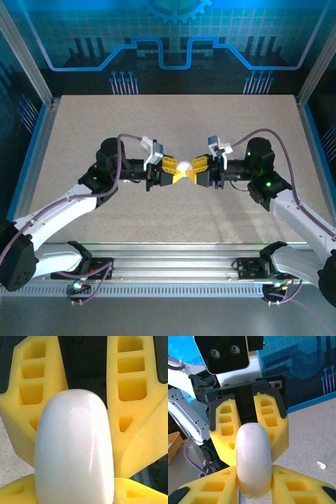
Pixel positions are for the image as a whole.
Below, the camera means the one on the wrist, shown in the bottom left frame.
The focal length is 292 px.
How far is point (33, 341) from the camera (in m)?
0.131
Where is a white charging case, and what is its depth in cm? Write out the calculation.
Location: (75, 455)
Edges: (34, 476), (113, 471)
Size in pixels = sqrt((113 - 34)^2 + (476 - 471)^2) = 79 px
Actual size: about 1.9 cm
Depth = focal length * actual size / size in pixels = 292 * 1.9 / 79 = 7.0 cm
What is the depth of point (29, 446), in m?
0.106
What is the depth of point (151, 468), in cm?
46.4
